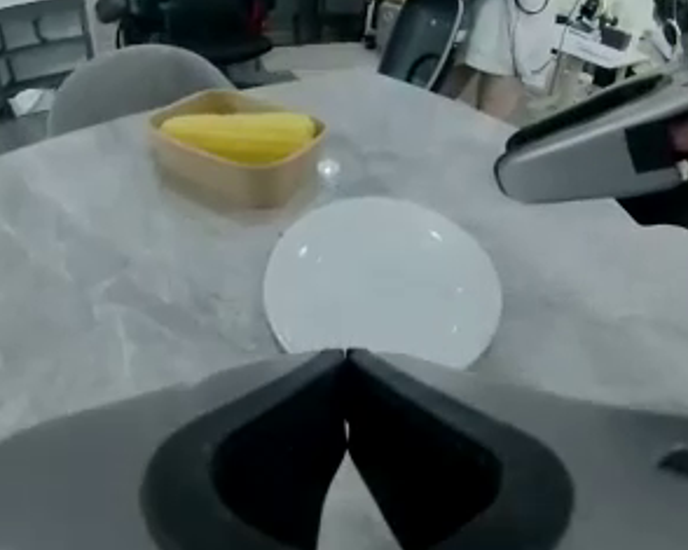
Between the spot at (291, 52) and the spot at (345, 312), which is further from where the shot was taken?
I think the spot at (291, 52).
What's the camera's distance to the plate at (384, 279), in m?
The plate at (384, 279) sits about 0.258 meters away.
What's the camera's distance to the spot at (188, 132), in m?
The camera is 0.295 meters from the spot at (188, 132).
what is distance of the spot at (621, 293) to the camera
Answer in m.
Its depth is about 0.265 meters.
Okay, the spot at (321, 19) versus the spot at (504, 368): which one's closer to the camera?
Closer: the spot at (504, 368)
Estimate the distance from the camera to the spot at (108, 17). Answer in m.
Looks like 1.826 meters.
